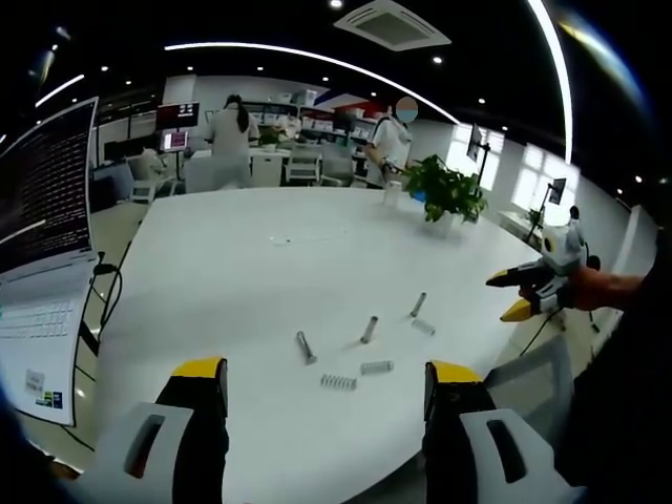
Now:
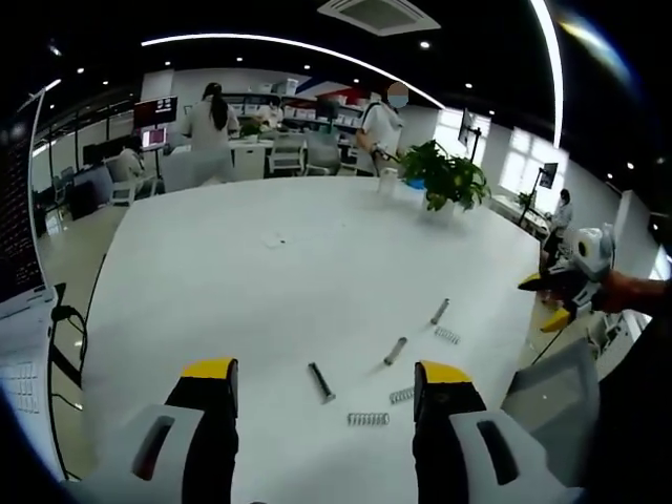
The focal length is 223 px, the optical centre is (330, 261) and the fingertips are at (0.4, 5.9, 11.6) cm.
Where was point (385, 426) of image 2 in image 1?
[354, 391]
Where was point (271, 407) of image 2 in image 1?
[261, 364]
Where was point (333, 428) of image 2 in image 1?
[309, 385]
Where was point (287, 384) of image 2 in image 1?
[277, 347]
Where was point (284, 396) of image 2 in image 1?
[273, 356]
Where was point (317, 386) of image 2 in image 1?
[302, 350]
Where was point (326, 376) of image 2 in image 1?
[310, 343]
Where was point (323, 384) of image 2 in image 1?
[308, 349]
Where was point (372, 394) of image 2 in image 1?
[345, 363]
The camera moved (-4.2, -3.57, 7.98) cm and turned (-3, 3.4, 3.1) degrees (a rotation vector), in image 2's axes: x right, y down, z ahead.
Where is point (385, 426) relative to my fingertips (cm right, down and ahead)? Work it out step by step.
Match in image 1: (354, 391)
Lens distortion: too large to triangulate
Depth: about 22.0 cm
Right of the camera: about 7.1 cm
Down from the camera: about 21.0 cm
From the fingertips = (right, down, depth) - fingertips = (7.1, 21.0, 22.0) - (0.4, 5.9, 11.6) = (6.7, 15.1, 10.4) cm
If I closed now, would that point be between the fingertips? no
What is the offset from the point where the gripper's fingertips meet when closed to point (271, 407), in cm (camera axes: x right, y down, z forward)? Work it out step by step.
Match in image 1: (261, 364)
Lens distortion: too large to triangulate
Depth: about 22.5 cm
Right of the camera: about -7.3 cm
Down from the camera: about 18.0 cm
From the fingertips = (right, down, depth) - fingertips = (-7.3, 18.0, 22.5) - (0.4, 5.9, 11.6) = (-7.7, 12.1, 10.9) cm
If I closed now, would that point be between the fingertips? no
